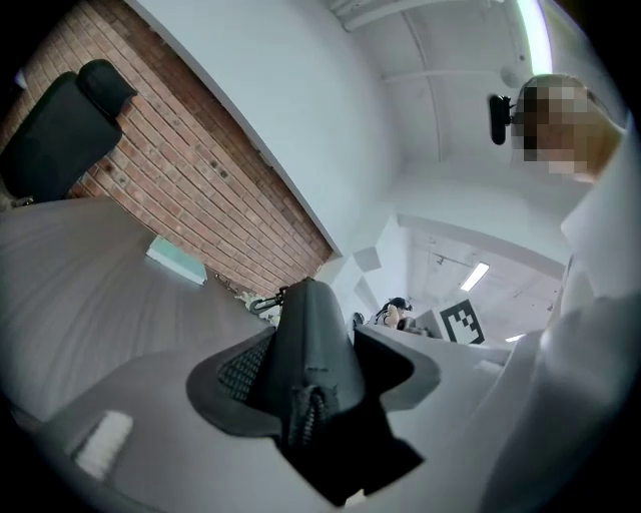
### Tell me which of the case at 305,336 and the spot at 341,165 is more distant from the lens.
My answer is the spot at 341,165.

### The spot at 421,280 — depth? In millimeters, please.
Roughly 4283 millimeters from the viewpoint.

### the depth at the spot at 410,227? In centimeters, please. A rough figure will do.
The depth is 155 centimeters.

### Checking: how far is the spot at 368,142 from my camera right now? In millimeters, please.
1144 millimeters from the camera.

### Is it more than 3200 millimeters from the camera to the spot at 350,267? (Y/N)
N

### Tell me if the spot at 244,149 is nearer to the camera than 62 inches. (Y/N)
Y

